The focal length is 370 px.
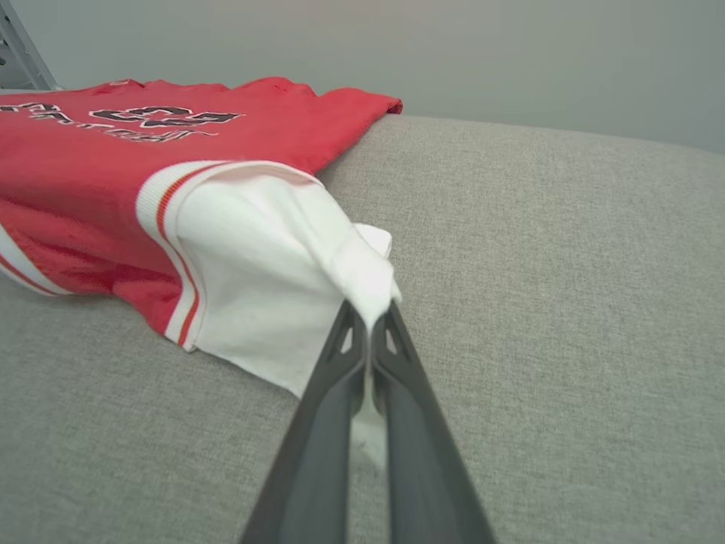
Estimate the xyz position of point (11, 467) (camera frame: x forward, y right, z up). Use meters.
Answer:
(0.147, -0.150, -0.083)

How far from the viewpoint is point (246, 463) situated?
0.485 feet

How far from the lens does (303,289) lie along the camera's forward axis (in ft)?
0.385

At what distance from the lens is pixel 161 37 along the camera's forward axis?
57.1 centimetres

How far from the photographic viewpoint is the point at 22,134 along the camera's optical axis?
0.515 ft

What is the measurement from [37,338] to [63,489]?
0.082 meters

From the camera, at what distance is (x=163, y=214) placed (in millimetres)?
129

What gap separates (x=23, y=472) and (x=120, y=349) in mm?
61

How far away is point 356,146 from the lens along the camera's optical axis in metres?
0.300

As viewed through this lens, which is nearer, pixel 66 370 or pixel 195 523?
pixel 195 523

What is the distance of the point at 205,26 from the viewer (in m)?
0.540

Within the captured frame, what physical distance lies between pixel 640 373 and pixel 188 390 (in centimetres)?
21.0

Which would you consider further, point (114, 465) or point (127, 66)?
point (127, 66)

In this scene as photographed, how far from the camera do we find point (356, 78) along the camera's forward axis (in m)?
0.544

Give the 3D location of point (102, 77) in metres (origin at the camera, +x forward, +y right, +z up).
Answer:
(0.656, -0.484, 0.362)

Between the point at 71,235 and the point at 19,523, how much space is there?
0.118 meters

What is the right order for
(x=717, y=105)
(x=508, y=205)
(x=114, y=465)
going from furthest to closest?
(x=717, y=105)
(x=508, y=205)
(x=114, y=465)

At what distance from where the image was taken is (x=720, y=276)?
21.4 centimetres

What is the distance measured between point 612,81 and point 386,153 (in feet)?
1.224

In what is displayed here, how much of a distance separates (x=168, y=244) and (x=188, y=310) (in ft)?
0.135

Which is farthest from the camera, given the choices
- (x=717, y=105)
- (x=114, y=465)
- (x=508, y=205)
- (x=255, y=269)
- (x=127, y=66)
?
(x=127, y=66)

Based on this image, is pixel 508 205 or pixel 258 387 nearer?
pixel 258 387

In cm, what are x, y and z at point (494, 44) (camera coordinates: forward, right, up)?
(46.7, 16.7, 29.0)
